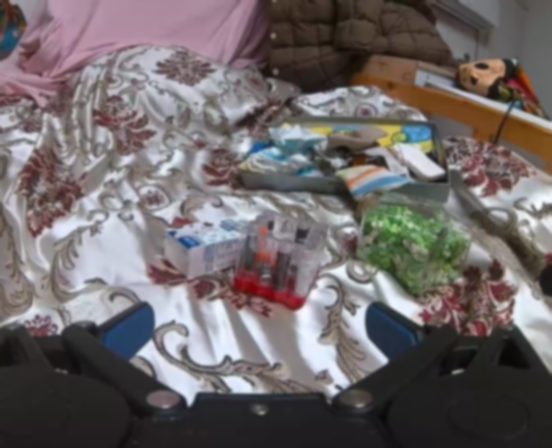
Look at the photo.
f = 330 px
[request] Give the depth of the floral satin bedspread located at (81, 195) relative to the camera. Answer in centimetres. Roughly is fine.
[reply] 41
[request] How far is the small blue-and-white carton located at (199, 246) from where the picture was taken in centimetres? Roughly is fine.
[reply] 33
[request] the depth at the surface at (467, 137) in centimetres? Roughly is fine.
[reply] 61
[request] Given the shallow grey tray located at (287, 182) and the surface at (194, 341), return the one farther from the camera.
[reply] shallow grey tray located at (287, 182)
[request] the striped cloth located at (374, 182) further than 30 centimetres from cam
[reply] Yes
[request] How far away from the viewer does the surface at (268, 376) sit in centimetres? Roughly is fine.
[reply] 22
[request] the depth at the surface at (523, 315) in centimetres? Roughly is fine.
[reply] 28
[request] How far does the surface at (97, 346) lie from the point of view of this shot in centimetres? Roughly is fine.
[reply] 8
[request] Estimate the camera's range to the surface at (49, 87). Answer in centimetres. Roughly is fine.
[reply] 74
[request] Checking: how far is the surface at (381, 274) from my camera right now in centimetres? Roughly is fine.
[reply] 36
